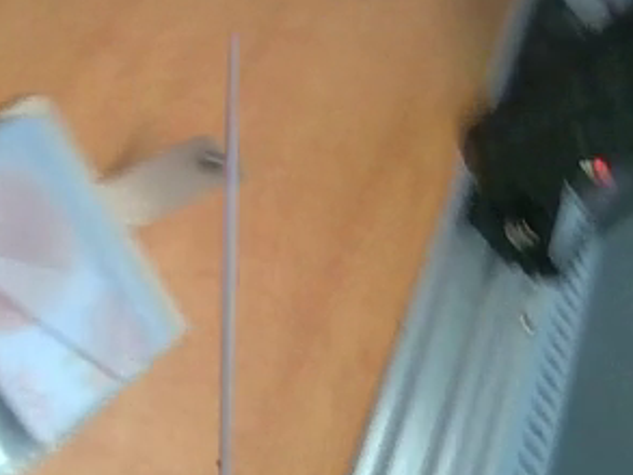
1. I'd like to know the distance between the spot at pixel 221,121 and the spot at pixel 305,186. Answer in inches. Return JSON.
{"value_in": 2}
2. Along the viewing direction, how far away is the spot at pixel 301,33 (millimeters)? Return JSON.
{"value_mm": 399}
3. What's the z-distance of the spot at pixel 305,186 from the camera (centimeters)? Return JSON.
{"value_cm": 38}
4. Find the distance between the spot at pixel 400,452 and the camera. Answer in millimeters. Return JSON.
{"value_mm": 392}
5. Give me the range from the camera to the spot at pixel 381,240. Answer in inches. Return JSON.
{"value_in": 16}
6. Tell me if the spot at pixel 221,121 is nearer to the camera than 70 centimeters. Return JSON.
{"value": true}
